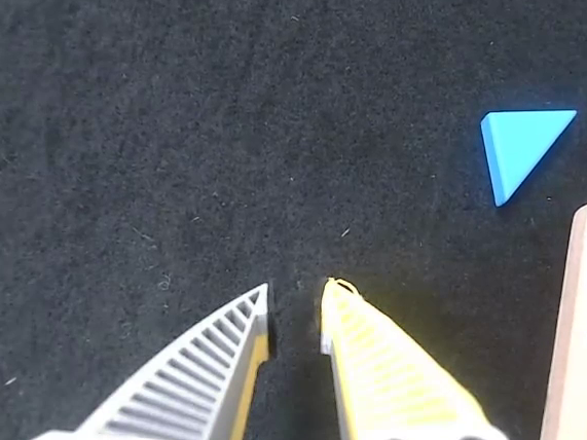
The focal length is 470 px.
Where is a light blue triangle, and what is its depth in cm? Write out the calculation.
Position in the image: (520, 150)
Edge pixels: (484, 117), (539, 161)
Apparent span = √((539 - 484)² + (161 - 117)²) = 70 px
Real span ≈ 2.4 cm
Distance = focal length × real span / apparent span = 470 × 2.4 / 70 = 16.1 cm
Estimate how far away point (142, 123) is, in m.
0.173
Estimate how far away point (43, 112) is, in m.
0.173
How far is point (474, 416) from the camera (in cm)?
8.6
